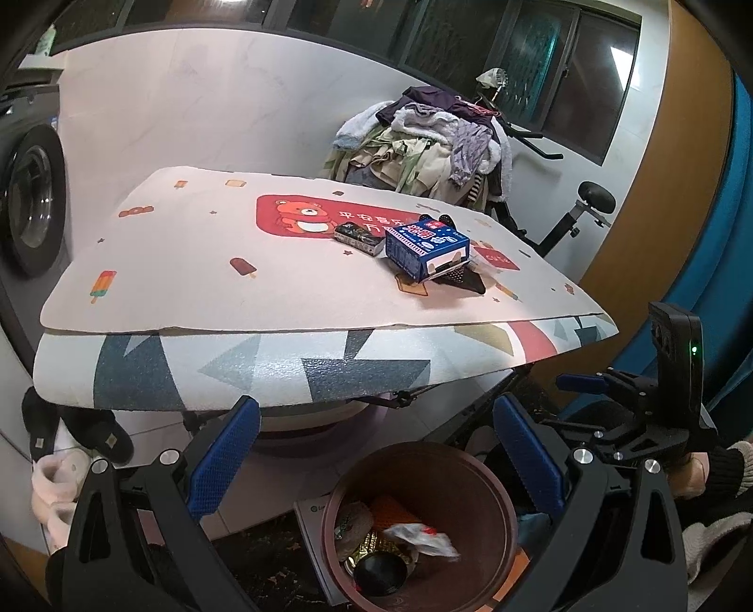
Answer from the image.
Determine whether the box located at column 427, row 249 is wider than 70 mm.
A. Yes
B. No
A. Yes
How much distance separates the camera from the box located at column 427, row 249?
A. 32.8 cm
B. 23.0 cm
A. 32.8 cm
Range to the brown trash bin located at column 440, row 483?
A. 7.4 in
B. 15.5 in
B. 15.5 in
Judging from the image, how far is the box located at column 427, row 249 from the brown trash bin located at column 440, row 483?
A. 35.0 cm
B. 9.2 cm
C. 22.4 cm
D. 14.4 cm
A. 35.0 cm
